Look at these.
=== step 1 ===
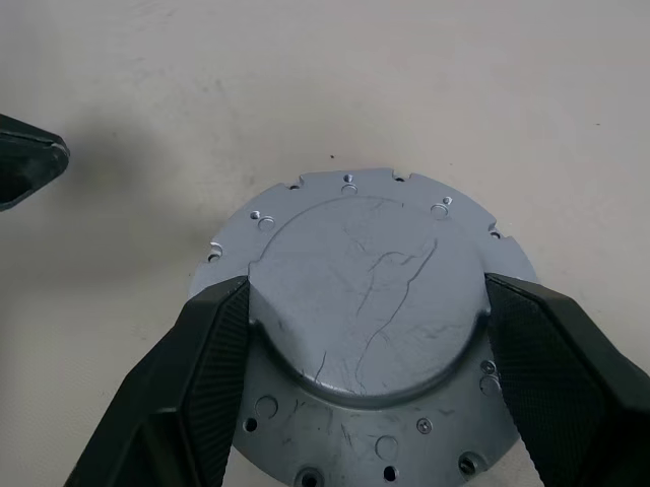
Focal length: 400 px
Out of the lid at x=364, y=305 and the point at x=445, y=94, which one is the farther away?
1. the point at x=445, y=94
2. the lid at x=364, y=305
1

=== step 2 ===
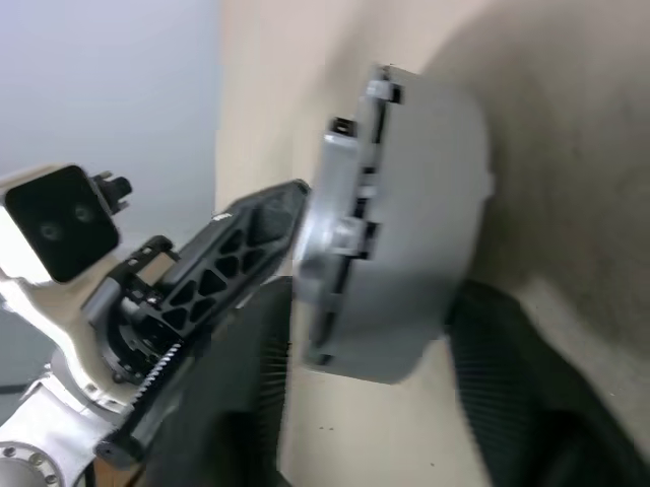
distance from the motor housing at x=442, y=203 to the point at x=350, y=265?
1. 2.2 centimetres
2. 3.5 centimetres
1

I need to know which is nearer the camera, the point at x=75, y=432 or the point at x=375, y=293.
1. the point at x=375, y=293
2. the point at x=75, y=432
1

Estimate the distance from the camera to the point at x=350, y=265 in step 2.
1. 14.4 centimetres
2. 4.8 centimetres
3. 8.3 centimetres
3

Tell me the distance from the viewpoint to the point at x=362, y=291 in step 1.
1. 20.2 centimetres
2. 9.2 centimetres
2

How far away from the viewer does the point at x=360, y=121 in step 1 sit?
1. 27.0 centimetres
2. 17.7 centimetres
2

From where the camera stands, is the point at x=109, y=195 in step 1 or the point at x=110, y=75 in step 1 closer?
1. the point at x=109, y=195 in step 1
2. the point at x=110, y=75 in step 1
1

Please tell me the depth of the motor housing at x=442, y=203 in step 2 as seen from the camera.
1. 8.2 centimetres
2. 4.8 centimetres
1

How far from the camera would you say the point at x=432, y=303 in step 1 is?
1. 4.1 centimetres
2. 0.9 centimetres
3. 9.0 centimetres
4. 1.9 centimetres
3

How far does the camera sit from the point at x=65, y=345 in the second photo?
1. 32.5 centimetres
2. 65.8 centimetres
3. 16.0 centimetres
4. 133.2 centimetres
3

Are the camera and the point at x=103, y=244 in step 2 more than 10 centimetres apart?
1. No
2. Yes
2

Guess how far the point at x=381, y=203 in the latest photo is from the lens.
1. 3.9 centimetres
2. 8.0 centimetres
2

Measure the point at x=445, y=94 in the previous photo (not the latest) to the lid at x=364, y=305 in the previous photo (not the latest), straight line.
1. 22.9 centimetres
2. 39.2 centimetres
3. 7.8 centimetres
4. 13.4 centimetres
4

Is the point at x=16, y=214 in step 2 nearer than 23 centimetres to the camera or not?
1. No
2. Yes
2

